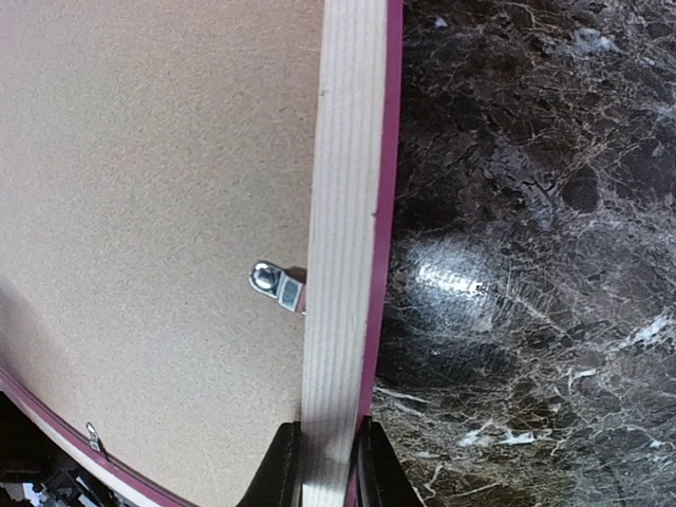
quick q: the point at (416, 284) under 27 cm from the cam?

yes

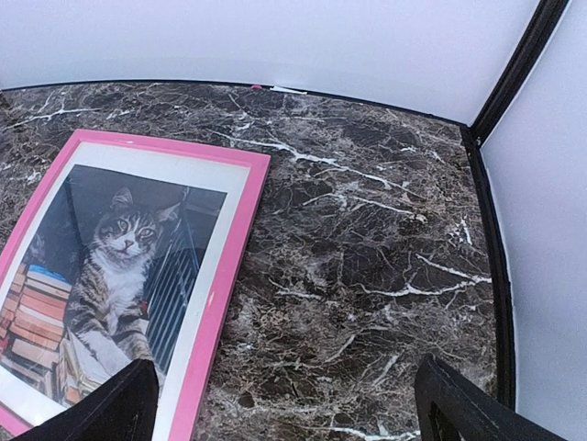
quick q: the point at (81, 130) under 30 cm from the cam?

no

